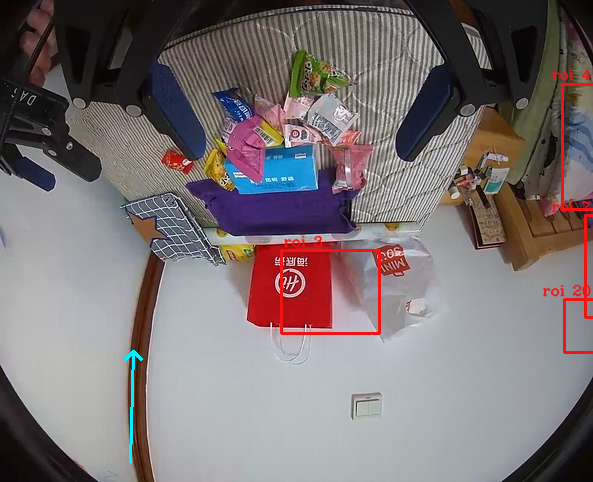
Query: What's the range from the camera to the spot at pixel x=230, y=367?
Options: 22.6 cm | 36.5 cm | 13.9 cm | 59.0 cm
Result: 59.0 cm
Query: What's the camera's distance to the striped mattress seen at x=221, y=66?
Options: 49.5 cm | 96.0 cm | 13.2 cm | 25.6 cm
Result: 25.6 cm
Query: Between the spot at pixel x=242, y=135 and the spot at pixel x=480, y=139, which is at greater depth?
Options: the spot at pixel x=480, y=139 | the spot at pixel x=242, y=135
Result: the spot at pixel x=480, y=139
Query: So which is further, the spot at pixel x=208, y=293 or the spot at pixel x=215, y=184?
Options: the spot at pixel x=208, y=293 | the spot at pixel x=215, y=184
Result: the spot at pixel x=208, y=293
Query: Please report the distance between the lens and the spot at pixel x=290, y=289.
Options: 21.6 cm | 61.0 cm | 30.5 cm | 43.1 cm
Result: 61.0 cm
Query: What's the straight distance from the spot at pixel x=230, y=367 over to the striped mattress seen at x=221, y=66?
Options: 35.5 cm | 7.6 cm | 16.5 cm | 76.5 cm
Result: 76.5 cm
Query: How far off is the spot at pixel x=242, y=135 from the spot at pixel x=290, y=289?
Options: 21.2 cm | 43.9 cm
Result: 43.9 cm
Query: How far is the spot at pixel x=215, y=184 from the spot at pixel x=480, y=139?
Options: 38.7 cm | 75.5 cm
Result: 75.5 cm
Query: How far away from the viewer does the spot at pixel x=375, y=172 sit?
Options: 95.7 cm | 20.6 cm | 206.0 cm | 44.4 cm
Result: 44.4 cm
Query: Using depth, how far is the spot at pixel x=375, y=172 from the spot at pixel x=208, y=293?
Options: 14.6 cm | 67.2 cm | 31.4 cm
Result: 67.2 cm
